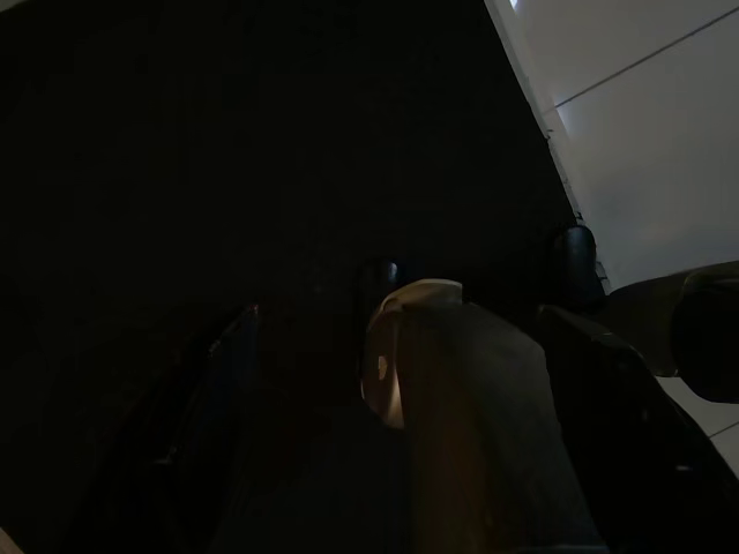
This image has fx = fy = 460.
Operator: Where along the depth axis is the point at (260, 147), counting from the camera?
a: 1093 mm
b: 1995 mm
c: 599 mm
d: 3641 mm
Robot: c
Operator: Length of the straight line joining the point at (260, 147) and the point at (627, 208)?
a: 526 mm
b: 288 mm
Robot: a
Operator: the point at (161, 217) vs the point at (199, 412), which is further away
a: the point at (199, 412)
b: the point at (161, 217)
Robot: b
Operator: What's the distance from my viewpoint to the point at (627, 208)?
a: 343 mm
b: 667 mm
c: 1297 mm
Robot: b
